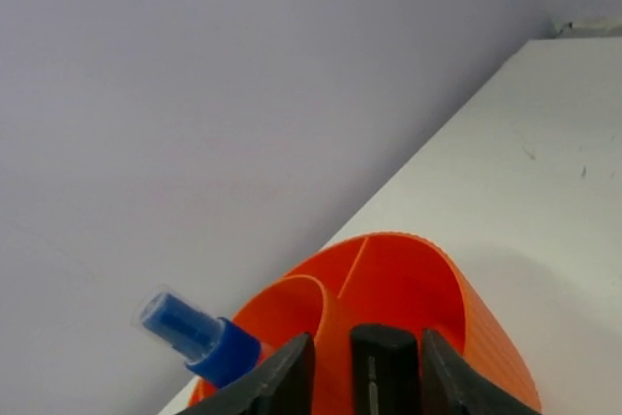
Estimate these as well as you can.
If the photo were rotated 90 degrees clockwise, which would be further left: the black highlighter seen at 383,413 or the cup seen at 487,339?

the black highlighter

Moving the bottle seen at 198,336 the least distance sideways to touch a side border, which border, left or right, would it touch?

left

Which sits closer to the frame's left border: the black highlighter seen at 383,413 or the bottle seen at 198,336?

the bottle

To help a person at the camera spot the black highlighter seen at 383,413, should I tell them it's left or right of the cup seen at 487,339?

left

